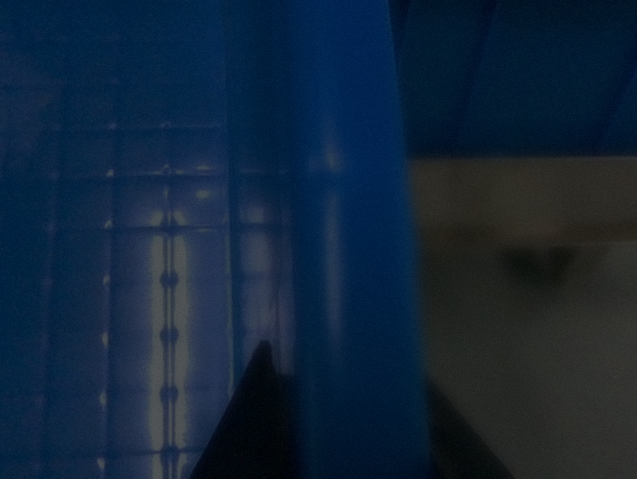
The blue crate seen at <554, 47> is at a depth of 494 millimeters.
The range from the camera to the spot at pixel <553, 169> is 553 millimeters.
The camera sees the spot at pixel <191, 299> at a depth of 232 millimeters.
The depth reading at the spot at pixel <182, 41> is 261 millimeters.
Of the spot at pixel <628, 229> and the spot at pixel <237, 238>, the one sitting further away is the spot at pixel <628, 229>.
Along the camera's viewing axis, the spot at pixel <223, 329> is 231 millimeters out.
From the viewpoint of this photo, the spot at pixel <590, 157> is 586 millimeters away.
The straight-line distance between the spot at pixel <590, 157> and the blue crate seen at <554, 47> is 134 millimeters.
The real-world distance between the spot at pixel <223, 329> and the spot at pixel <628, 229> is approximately 508 millimeters.
